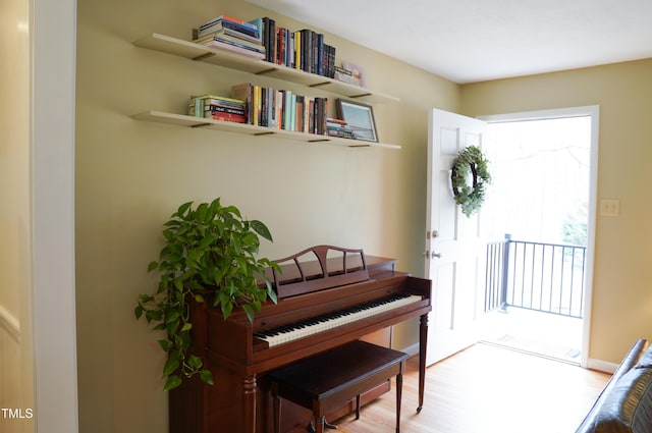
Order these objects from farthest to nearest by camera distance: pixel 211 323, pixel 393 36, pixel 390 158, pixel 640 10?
pixel 390 158
pixel 393 36
pixel 640 10
pixel 211 323

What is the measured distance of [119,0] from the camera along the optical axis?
6.65 ft

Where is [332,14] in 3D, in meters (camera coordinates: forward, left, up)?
(2.71, -0.04, 1.20)

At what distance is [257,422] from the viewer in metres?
2.36

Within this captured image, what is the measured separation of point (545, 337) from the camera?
4.59m

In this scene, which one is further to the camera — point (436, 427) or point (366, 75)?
point (366, 75)

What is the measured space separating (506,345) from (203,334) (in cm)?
320

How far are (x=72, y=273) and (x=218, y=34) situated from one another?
127cm

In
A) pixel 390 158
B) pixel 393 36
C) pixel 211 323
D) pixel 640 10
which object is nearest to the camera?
pixel 211 323

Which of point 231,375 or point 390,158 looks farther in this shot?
point 390,158

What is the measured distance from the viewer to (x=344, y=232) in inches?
128

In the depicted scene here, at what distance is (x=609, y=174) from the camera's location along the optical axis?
3.69 metres

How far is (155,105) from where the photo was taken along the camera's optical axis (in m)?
2.17

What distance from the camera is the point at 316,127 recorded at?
8.92 feet

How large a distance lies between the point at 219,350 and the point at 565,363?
3206 millimetres

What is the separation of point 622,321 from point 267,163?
10.2ft

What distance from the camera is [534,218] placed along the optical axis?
5836mm

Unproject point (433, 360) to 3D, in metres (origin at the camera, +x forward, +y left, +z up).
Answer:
(3.73, -0.88, -1.17)

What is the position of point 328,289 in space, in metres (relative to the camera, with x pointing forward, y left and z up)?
(2.46, -0.01, -0.39)

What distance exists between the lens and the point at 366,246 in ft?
11.4

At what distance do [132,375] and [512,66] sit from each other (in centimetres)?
358

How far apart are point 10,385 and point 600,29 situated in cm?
362
